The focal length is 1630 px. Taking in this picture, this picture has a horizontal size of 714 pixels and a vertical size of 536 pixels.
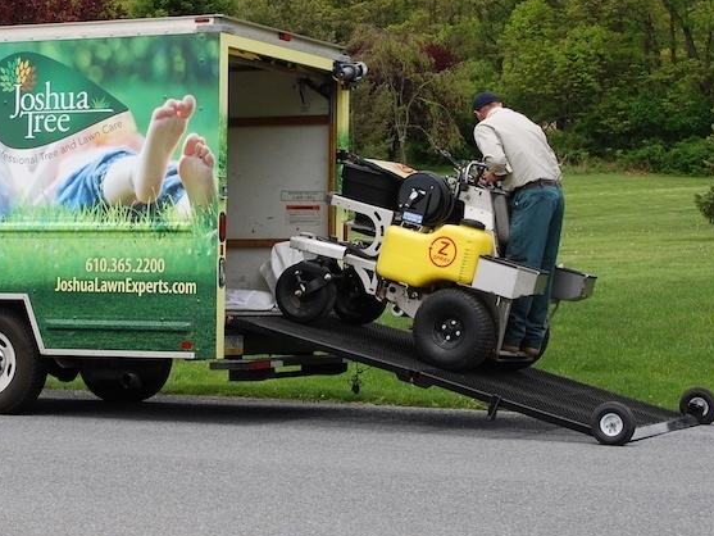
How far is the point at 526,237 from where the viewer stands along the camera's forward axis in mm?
11581

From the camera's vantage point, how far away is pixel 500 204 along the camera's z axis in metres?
11.8

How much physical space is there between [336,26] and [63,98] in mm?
61929

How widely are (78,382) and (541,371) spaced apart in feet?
16.3

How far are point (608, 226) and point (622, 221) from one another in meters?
1.78

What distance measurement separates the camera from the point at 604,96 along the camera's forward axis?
248 ft

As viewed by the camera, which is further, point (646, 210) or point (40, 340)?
point (646, 210)

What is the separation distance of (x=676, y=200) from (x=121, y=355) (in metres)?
44.6

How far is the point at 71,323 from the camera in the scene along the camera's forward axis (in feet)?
38.7

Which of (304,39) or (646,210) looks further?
(646,210)

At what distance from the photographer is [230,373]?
1196cm

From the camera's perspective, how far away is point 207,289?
11.4m

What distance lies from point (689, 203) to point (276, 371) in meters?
42.4

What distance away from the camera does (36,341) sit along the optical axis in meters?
11.9

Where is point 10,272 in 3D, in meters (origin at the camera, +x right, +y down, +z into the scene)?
(-2.55, 0.04, 11.91)

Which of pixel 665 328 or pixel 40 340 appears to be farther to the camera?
pixel 665 328

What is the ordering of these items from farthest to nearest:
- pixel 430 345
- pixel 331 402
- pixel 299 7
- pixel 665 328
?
pixel 299 7
pixel 665 328
pixel 331 402
pixel 430 345

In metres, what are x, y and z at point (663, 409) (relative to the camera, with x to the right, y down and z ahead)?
(2.11, 0.98, 11.64)

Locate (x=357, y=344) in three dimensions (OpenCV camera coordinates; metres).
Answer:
(0.00, 0.54, 11.60)

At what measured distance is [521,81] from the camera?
74.7 meters

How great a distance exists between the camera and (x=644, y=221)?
154 ft

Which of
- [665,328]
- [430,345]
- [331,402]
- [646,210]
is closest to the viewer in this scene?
[430,345]

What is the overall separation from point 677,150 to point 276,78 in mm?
58628
